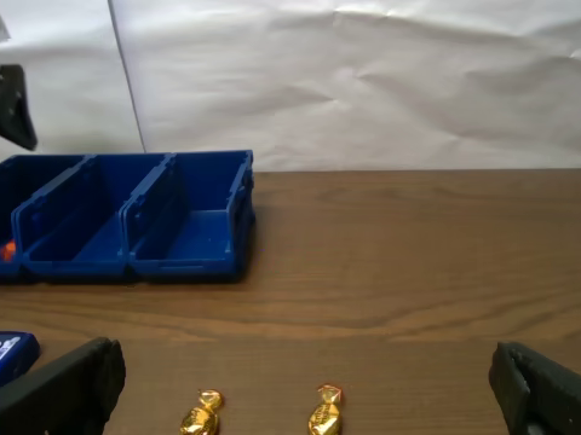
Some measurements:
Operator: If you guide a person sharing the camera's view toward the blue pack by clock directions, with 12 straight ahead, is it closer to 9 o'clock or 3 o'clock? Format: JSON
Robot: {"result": "9 o'clock"}
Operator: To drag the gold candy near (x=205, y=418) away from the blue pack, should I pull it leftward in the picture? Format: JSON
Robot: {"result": "no"}
